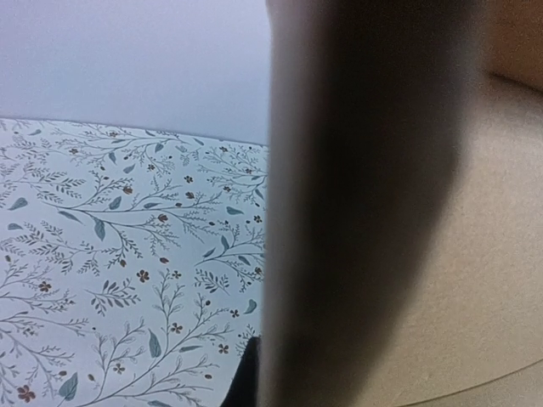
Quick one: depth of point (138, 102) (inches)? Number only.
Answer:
19.2
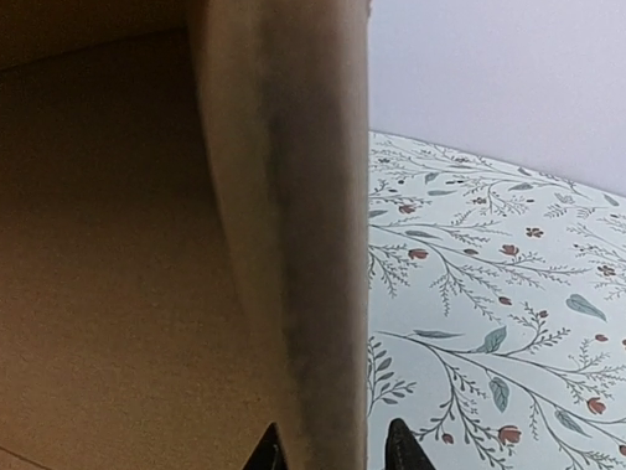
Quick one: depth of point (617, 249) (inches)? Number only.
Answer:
11.3
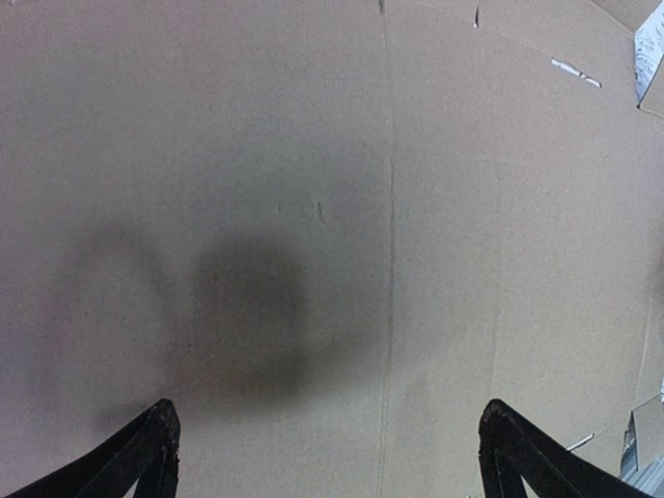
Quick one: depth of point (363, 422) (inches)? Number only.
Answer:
5.3
